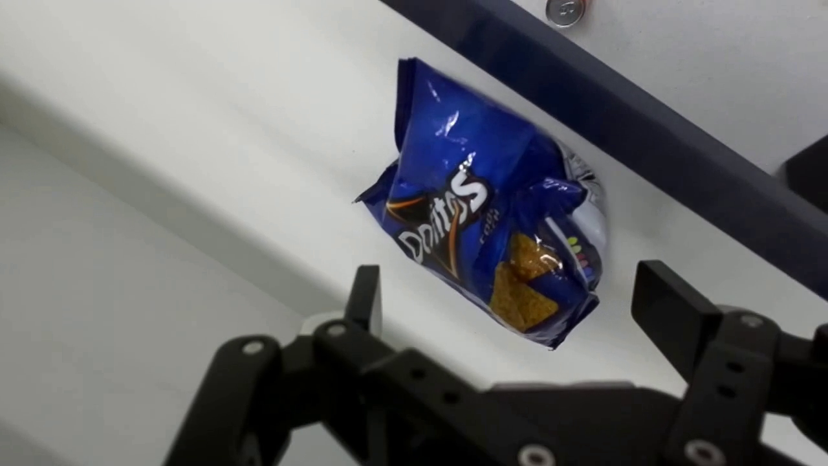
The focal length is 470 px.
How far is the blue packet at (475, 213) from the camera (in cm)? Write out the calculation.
Real span ≈ 8.4 cm
Opposite edges: (434, 272), (537, 129)
Apparent span = √((537 - 434)² + (272 - 129)²) = 176 px
Depth = focal length × real span / apparent span = 470 × 8.4 / 176 = 22.4 cm
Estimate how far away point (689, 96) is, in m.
0.80
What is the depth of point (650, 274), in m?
0.15
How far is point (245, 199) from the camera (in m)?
0.37
